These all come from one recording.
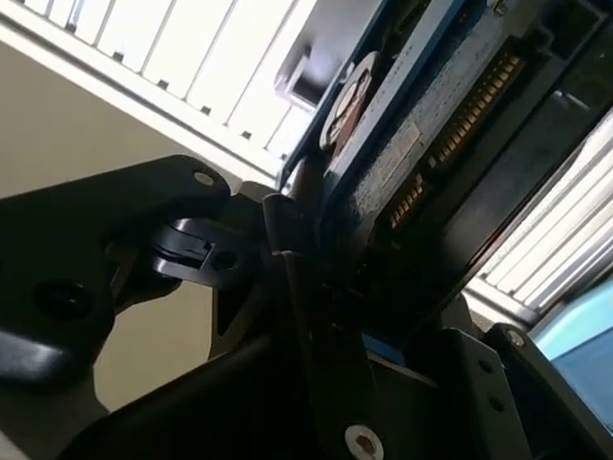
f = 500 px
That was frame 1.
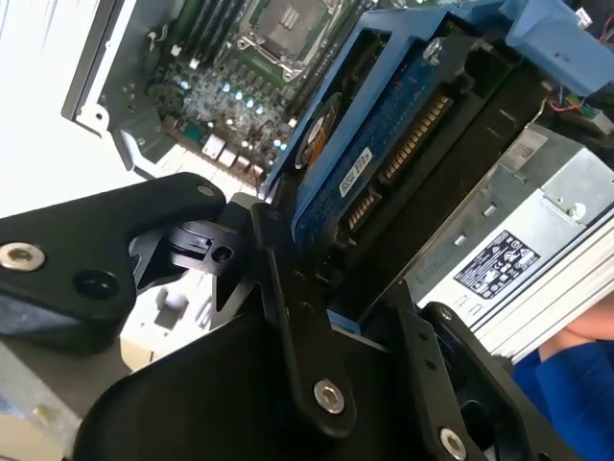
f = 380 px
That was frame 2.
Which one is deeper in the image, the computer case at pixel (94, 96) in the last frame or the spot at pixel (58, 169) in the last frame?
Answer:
The spot at pixel (58, 169) in the last frame.
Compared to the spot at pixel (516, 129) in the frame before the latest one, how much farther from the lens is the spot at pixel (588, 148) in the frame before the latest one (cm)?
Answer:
Approximately 33.5cm.
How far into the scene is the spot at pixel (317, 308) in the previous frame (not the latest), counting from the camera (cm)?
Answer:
Approximately 8.9cm.
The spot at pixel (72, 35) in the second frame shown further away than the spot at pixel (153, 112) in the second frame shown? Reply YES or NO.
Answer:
NO.
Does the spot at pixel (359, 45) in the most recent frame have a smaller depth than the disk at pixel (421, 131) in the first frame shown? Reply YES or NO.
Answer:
NO.
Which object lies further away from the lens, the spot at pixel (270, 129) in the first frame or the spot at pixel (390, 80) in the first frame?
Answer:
The spot at pixel (270, 129) in the first frame.
